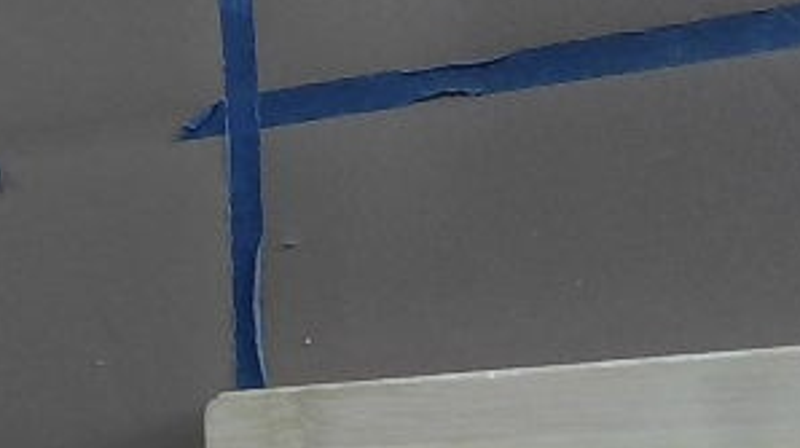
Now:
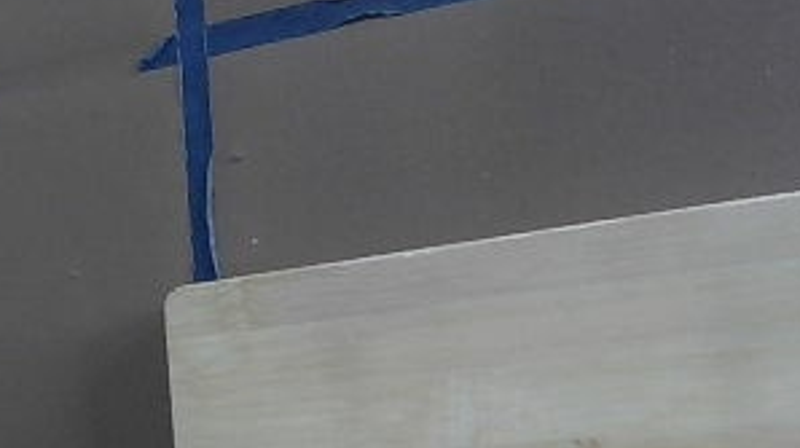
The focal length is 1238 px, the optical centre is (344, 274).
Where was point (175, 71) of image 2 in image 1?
[222, 142]
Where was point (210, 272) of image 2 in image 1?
[257, 374]
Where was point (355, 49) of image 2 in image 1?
[431, 130]
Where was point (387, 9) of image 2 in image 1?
[470, 87]
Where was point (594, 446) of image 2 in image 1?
out of view
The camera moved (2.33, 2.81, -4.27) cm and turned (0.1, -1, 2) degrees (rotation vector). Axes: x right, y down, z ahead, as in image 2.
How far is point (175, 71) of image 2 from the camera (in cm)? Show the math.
In image 1: (222, 142)
Lens distortion: small
Without the rotation = (222, 142) rotated by (-0.1, 1, -2) degrees = (239, 148)
Shift in y = 148 - 71 = 77 px
Pixels from centre = 148 - 274 = -126 px
Depth = (focal length * move down - pixels from centre * move ahead) / shift = (1238 * 2.81 - (-126) * (-4.27)) / 77 = (3478.78 - 538.02) / 77 = 2940.76 / 77 = 38.2 cm
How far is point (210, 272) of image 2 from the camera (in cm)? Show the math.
In image 1: (257, 374)
Lens distortion: small
Without the rotation = (257, 374) rotated by (-0.1, 1, -2) degrees = (282, 379)
Shift in y = 379 - 272 = 107 px
Pixels from centre = 379 - 274 = 105 px
Depth = (focal length * move down - pixels from centre * move ahead) / shift = (1238 * 2.81 - 105 * (-4.27)) / 107 = (3478.78 - (-448.35)) / 107 = 3927.13 / 107 = 36.7 cm
